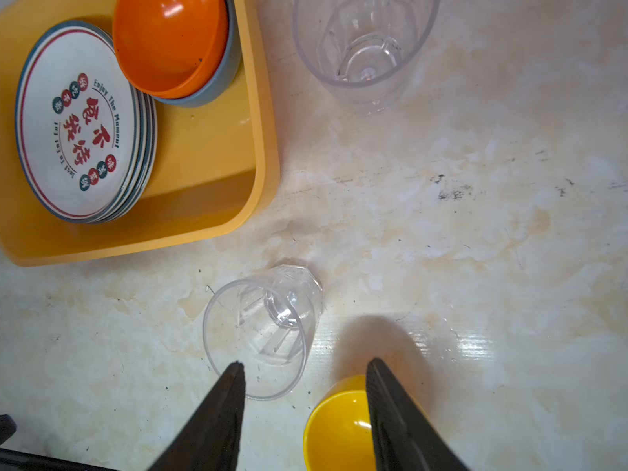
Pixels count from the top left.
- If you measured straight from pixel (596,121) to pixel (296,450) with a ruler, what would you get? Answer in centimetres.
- 38.8 cm
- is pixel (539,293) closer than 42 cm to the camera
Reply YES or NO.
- YES
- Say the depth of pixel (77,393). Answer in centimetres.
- That's 38.8 cm.
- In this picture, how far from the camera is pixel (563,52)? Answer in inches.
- Approximately 7.7 in.
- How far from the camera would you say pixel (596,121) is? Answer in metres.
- 0.197 m.
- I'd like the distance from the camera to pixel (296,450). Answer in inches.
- The depth is 11.8 in.
